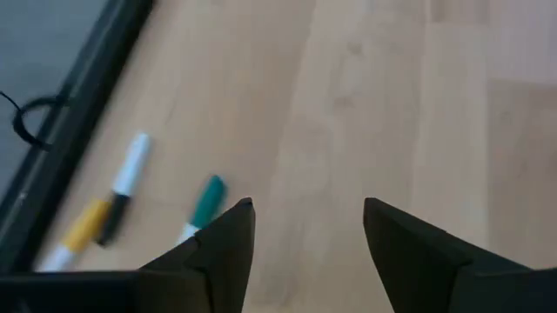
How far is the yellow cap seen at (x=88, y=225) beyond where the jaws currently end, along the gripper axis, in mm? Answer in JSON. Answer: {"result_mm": 83}
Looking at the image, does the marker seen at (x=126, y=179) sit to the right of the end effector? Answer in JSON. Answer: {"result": false}
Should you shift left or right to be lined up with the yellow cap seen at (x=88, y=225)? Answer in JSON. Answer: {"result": "left"}
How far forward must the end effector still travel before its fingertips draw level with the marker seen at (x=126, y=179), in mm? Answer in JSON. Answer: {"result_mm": 101}
